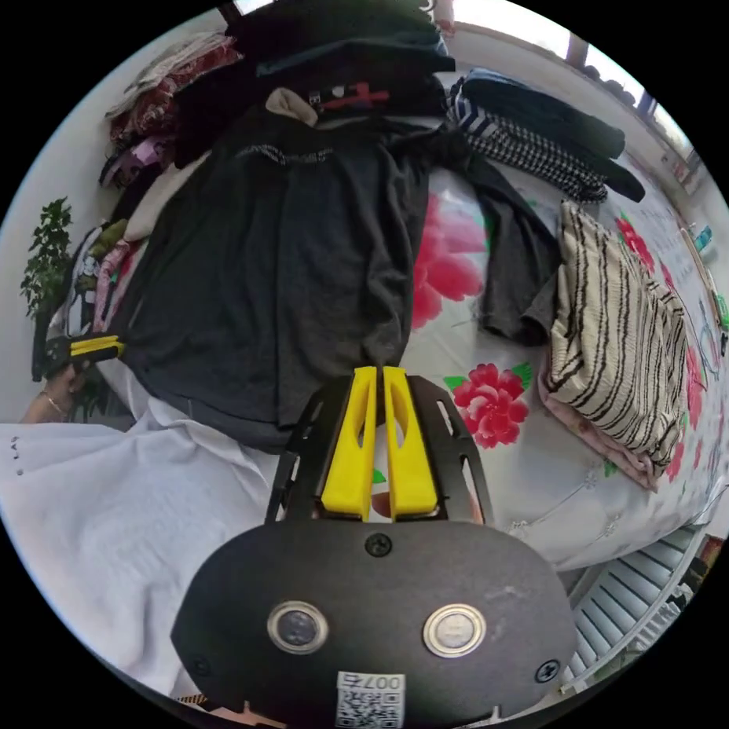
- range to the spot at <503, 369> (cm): 19
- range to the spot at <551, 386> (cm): 15
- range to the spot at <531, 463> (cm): 17
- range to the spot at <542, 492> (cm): 16
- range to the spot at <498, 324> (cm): 18
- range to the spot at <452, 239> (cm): 22
